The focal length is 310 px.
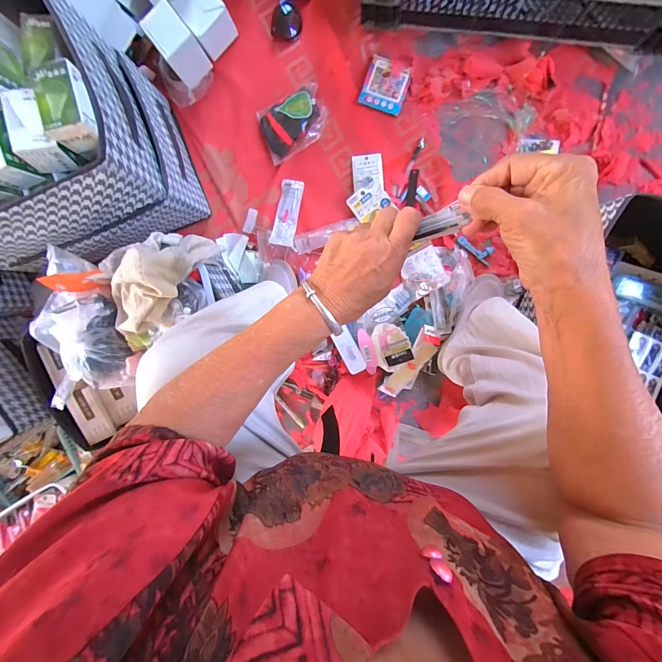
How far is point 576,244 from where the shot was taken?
0.640 feet

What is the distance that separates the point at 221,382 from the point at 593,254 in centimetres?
28.2

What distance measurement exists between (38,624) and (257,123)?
2.727 ft

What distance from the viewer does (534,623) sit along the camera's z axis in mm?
173

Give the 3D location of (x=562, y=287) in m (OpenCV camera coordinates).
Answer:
(0.152, -0.028, 0.207)

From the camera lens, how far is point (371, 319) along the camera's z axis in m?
0.721

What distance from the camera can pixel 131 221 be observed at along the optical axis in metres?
0.608

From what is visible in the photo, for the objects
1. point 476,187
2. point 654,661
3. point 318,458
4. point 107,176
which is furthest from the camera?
point 107,176

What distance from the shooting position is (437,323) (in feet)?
2.312

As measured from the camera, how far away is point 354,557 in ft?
0.588

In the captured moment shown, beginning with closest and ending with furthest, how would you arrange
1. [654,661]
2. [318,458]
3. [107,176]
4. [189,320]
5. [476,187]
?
[654,661], [476,187], [318,458], [189,320], [107,176]

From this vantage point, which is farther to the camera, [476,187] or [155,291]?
[155,291]

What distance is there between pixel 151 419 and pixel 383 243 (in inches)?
9.48

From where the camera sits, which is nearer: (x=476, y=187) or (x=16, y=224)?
(x=476, y=187)

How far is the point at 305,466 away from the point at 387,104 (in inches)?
29.13

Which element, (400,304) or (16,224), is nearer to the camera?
(16,224)

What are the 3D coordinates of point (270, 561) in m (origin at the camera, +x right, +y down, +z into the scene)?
(-0.036, 0.136, 0.186)

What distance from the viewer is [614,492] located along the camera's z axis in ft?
0.737

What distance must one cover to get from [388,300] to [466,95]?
17.78 inches

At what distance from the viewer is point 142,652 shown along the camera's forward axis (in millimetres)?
137

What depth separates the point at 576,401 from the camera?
0.768ft

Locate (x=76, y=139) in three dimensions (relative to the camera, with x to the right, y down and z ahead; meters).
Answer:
(-0.338, -0.254, 0.418)

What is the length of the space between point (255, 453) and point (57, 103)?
496 mm
